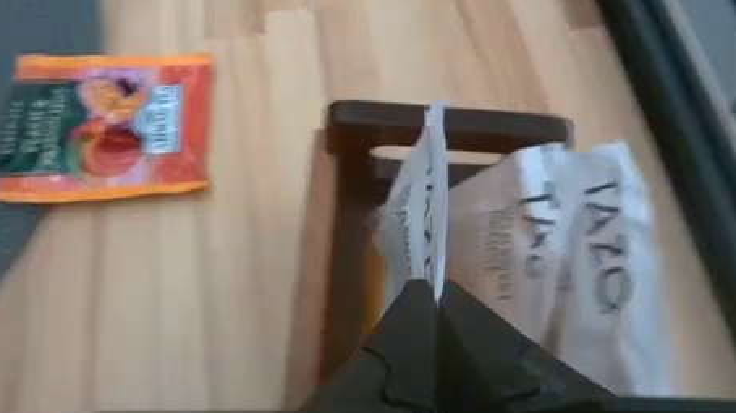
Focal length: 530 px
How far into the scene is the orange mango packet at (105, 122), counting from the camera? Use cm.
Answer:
Depth: 20.4 centimeters.
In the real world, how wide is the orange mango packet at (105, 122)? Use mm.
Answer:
I'd estimate 77 millimeters.
